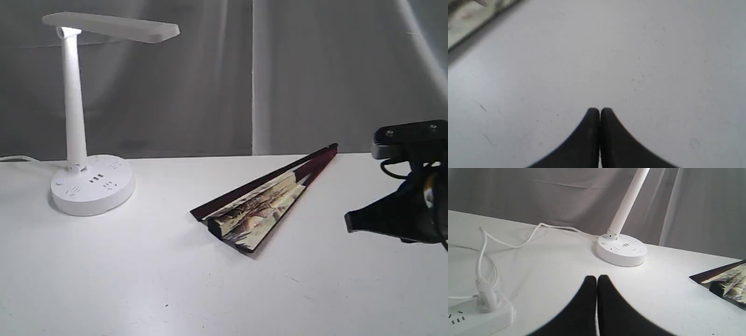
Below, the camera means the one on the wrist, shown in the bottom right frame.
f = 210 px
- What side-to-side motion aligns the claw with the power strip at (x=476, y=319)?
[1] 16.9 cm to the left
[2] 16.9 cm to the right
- 1
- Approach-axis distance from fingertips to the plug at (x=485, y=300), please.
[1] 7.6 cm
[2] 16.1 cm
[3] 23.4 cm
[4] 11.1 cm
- 2
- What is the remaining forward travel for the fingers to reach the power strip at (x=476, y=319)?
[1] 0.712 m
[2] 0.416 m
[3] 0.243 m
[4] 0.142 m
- 4
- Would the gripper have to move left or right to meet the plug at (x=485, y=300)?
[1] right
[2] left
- 2
